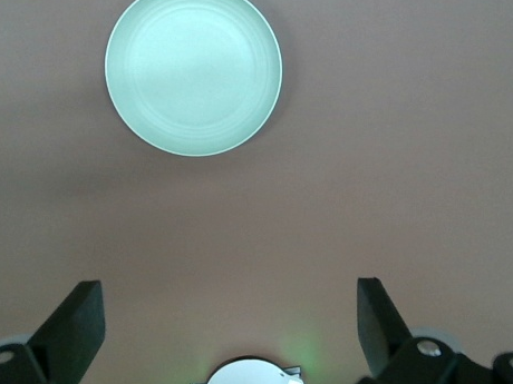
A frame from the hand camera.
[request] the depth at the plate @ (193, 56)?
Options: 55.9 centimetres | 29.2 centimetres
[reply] 55.9 centimetres
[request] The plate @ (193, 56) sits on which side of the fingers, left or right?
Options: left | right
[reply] left
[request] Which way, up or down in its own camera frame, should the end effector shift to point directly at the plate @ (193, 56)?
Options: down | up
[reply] up
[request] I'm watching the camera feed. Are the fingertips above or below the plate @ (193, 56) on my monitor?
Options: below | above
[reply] below
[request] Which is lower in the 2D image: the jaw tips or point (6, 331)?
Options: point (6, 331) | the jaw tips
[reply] point (6, 331)
